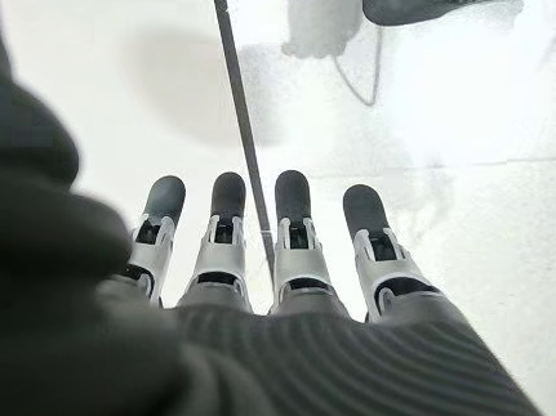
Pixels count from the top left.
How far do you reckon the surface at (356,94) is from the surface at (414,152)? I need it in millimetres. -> 113
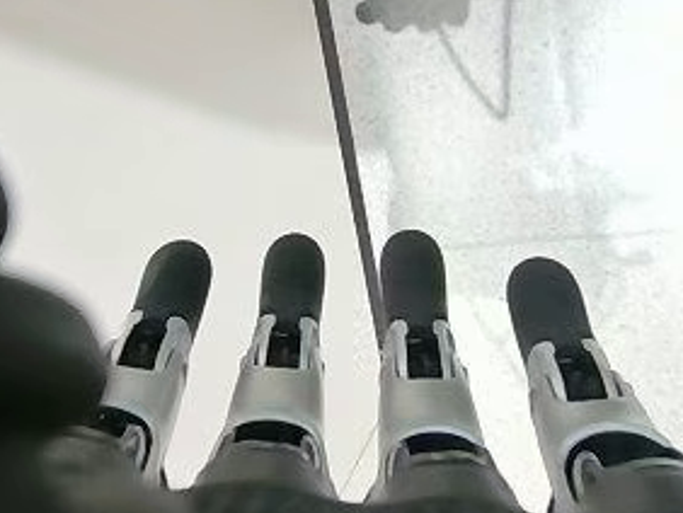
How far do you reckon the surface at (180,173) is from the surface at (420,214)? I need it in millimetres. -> 303
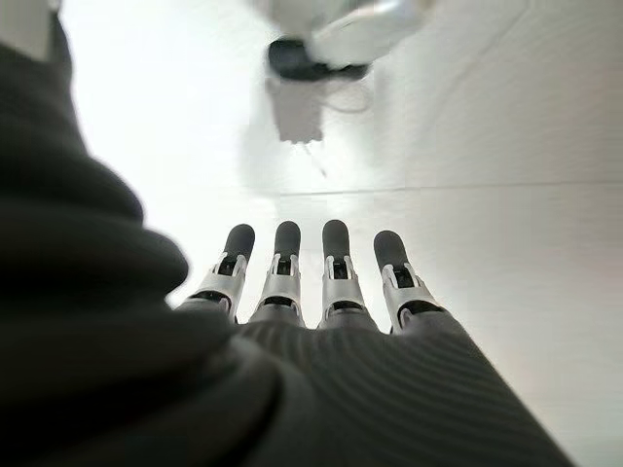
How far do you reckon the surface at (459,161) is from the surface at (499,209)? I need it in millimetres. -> 127
